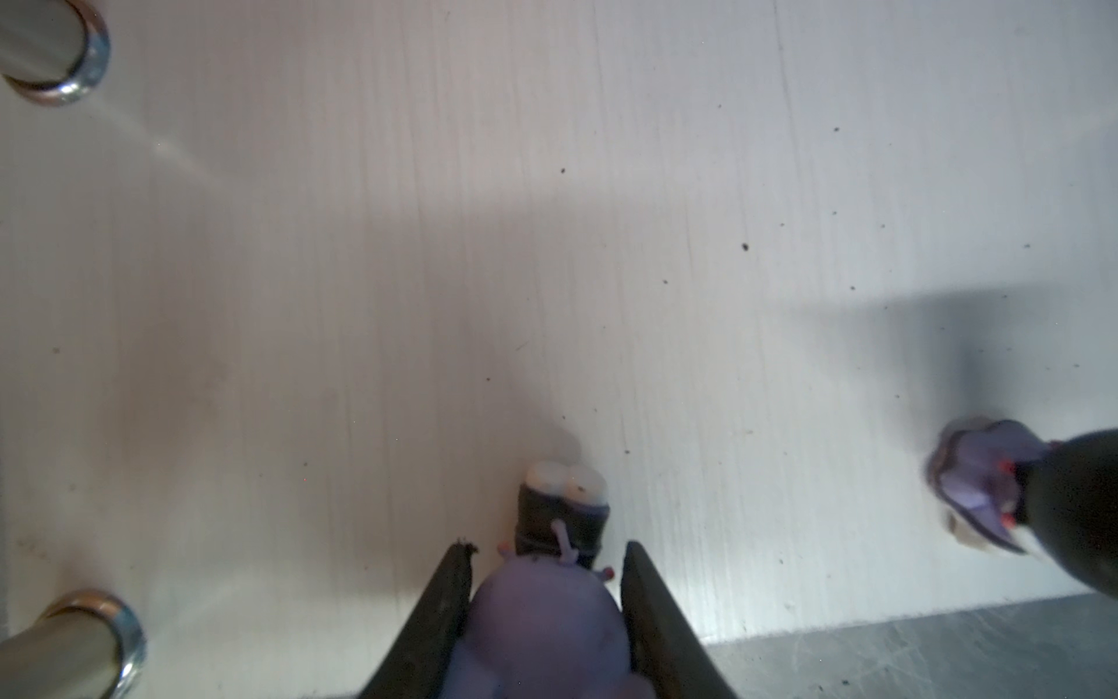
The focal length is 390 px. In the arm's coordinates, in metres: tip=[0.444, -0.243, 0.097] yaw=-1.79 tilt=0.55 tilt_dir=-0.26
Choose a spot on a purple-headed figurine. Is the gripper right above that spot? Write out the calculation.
Purple-headed figurine: at (545, 618)
Where the gripper would land: (541, 568)
Offset right in the picture ≈ 0.000 m
Offset up in the picture ≈ 0.004 m
Picture right, in the arm's axes = (cos(yaw), sin(yaw)) = (cos(-1.79), sin(-1.79)) = (-0.217, -0.976)
Picture up, in the arm's axes = (-sin(yaw), cos(yaw)) = (0.976, -0.217)
Move = offset right × picture right + offset up × picture up = 0.000 × (-0.217, -0.976) + 0.004 × (0.976, -0.217) = (0.004, -0.001) m
New position = tip + move = (0.444, -0.243) + (0.004, -0.001) = (0.448, -0.244) m
Length of the move = √(0.004² + (-0.001)²) = 0.004 m
Lined up (within 0.02 m)? 0.004 < 0.02, so yes
